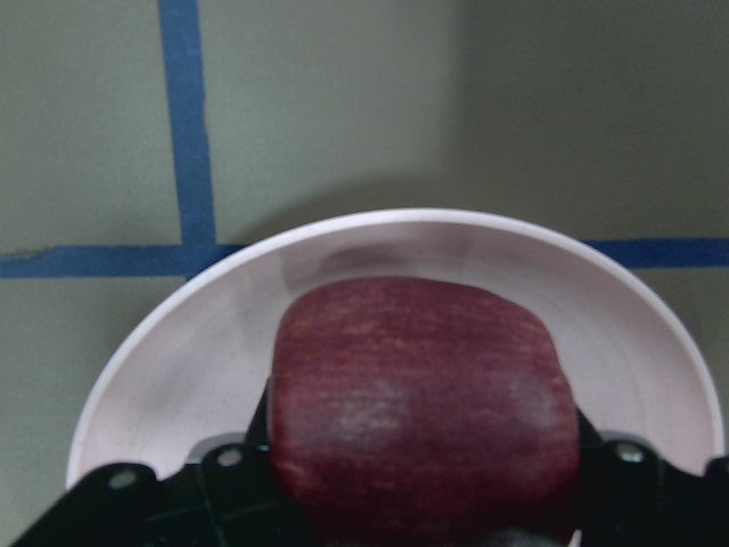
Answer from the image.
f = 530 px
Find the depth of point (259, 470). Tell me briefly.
Estimated at 10.4 cm.
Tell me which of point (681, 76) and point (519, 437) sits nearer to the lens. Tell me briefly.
Point (519, 437), by the look of it.
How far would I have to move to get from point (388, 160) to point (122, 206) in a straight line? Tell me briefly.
roughly 8.1 cm
